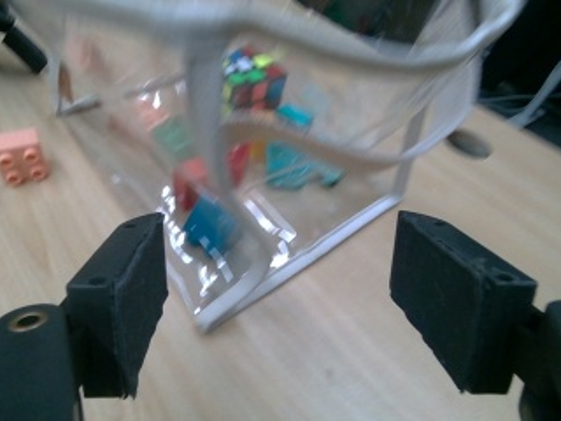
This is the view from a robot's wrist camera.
Q: What is the distance between the camera and the point at [309, 299]? [cm] A rough figure will do.
A: 25 cm
Q: Could you check if the point at [537, 213] is closer to the camera than 66 cm?
A: Yes
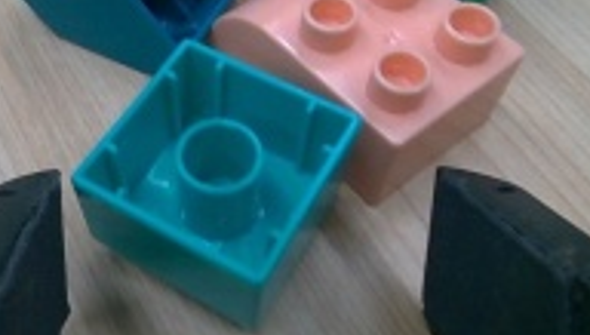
Q: What is the distance between the camera and the point at [321, 308]? [cm] A rough figure will do.
A: 11 cm
Q: Could you check if the point at [376, 145] is closer to the camera than 20 cm?
A: Yes
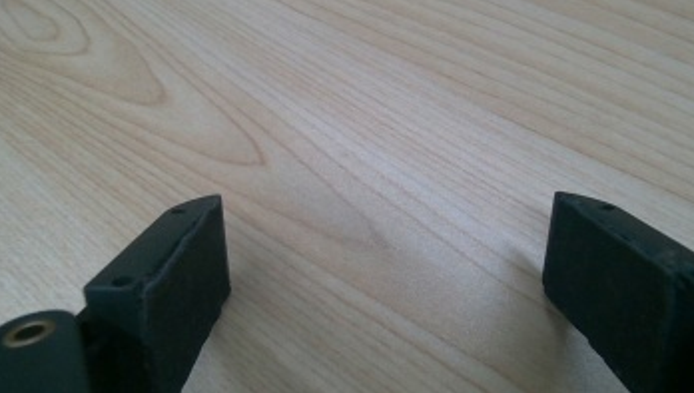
Q: What is the distance between the camera and the point at [479, 36]? [cm] A rough figure will do.
A: 14 cm
Q: Could you check if the point at [290, 52] is closer to the camera than 19 cm?
A: Yes
